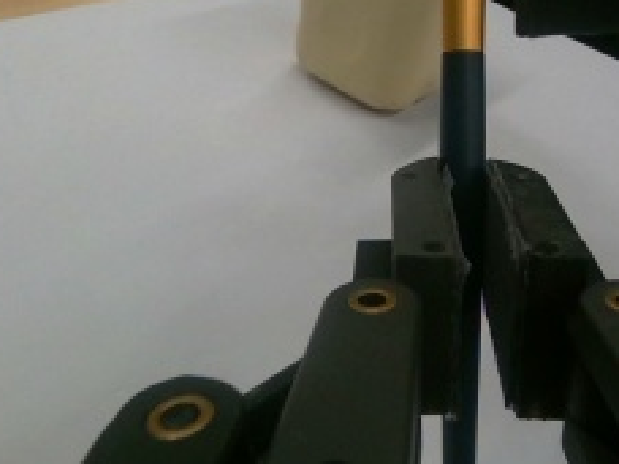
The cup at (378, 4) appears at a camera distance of twelve inches.
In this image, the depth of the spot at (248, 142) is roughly twelve inches.
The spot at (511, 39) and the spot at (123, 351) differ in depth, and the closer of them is the spot at (123, 351).
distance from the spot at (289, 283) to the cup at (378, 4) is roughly six inches
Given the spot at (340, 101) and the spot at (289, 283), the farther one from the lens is the spot at (340, 101).
